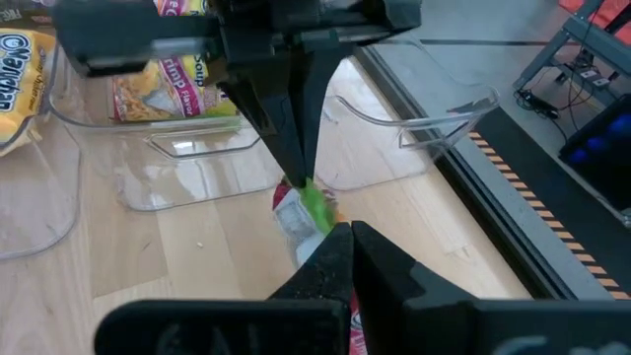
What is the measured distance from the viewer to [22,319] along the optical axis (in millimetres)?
197

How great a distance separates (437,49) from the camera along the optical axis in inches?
94.80

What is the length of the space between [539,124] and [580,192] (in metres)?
0.57

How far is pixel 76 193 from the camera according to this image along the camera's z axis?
0.25m

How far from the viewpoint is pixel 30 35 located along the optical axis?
29.0 cm

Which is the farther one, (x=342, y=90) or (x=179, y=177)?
(x=342, y=90)

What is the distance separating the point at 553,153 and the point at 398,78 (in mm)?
2036

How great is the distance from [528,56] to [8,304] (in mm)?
3498

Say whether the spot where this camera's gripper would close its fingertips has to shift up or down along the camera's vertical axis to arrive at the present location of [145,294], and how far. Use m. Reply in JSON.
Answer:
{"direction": "down", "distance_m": 0.062}

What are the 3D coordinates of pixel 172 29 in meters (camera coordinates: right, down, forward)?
(-0.062, -0.064, 0.135)

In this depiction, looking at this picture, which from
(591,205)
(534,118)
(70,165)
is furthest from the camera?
(534,118)

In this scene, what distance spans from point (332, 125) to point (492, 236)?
0.685 feet

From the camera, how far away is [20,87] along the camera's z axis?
10.25 inches

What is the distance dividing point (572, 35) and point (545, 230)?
1385 mm

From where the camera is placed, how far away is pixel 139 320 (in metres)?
0.04

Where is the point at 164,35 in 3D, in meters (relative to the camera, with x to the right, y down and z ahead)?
(-0.064, -0.060, 0.132)

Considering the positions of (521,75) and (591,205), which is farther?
(521,75)

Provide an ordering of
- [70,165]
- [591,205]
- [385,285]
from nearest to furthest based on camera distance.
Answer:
1. [385,285]
2. [70,165]
3. [591,205]

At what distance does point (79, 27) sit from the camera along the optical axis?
0.11 metres

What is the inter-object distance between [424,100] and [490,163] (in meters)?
1.57

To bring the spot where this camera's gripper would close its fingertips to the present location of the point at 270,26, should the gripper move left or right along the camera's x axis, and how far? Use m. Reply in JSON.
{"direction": "left", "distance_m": 0.033}

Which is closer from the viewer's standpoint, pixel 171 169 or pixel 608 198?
pixel 171 169

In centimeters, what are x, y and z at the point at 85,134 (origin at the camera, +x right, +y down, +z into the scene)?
(-21.0, -4.0, 28.5)

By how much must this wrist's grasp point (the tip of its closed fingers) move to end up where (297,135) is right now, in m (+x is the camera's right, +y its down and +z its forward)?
(-0.022, -0.043, 0.070)

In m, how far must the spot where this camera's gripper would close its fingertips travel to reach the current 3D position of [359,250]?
0.02

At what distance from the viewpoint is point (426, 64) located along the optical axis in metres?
2.25

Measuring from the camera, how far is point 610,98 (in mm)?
2009
